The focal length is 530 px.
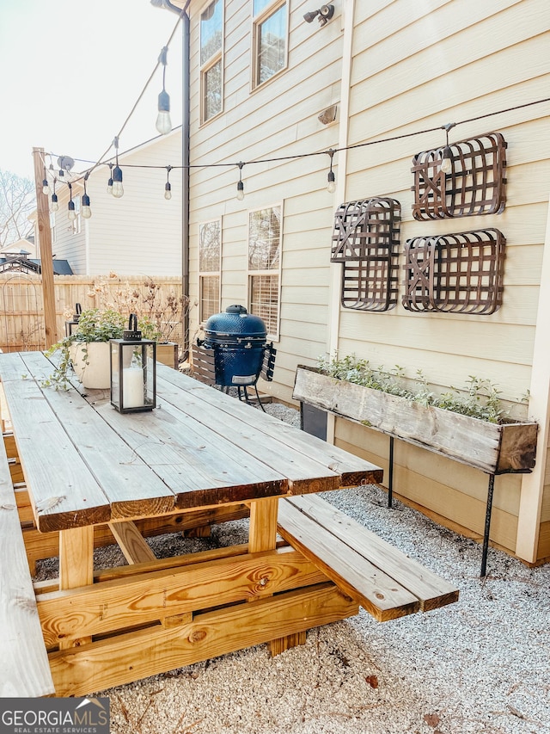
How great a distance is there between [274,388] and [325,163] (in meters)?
2.28

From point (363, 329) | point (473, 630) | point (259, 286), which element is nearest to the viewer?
point (473, 630)

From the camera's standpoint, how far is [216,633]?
5.64 feet

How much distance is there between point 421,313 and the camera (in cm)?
308

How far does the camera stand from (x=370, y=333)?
354 cm

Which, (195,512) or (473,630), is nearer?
(473,630)

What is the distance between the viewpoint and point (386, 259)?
3.25 metres

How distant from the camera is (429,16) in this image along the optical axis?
2.95 metres

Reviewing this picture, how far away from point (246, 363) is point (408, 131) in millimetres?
2274

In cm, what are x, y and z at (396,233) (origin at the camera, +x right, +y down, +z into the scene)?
(74, -81, 323)

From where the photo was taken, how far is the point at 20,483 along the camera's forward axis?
2549 millimetres

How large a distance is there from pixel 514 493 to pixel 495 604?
0.55 meters

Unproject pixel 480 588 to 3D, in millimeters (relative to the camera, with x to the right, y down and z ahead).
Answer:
(902, 968, 2344)

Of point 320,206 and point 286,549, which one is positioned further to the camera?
point 320,206

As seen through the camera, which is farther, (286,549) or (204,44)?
(204,44)

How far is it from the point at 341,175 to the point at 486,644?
2.99 meters

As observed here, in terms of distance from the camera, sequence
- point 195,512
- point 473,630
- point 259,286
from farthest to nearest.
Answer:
point 259,286, point 195,512, point 473,630

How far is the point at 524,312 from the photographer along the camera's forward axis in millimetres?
2451

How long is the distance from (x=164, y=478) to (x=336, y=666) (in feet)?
3.13

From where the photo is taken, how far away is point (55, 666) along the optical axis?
1.47m

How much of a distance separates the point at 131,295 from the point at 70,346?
5921mm

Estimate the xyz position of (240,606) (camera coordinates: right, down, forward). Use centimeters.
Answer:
(-12, 79, 177)

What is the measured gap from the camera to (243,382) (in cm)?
466
